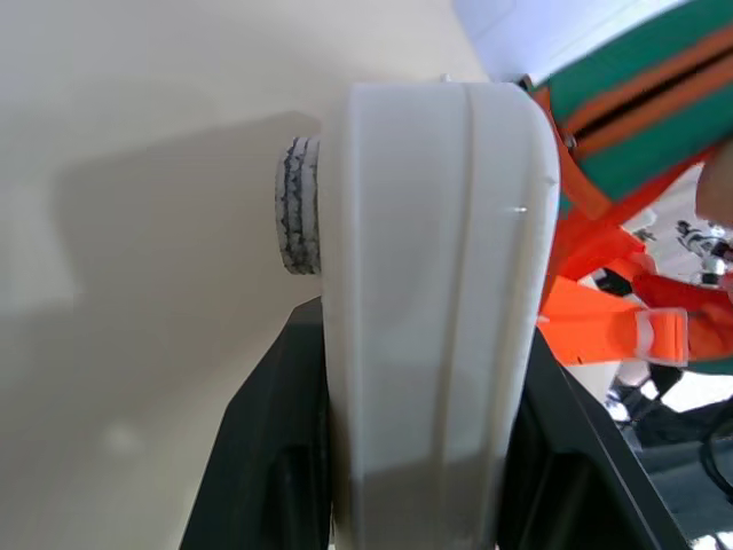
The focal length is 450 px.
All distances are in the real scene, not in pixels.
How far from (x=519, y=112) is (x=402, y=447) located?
0.047 metres

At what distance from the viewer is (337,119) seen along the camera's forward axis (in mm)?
62

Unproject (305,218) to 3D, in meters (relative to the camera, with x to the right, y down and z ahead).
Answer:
(-0.009, -0.009, 0.066)

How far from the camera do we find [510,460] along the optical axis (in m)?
0.063

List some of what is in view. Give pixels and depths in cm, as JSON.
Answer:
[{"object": "box", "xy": [435, 287], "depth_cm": 5.7}]

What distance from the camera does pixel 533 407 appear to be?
61 mm

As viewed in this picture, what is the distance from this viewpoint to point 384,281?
5.7 centimetres

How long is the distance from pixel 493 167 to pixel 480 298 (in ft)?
0.055

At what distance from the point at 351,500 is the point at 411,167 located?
1.83 inches

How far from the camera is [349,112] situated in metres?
0.061

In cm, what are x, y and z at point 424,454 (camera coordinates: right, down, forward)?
(0.8, 2.4, 6.0)

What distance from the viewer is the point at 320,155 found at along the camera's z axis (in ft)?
0.209

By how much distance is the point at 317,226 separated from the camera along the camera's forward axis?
0.216ft

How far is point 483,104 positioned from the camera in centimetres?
6.0
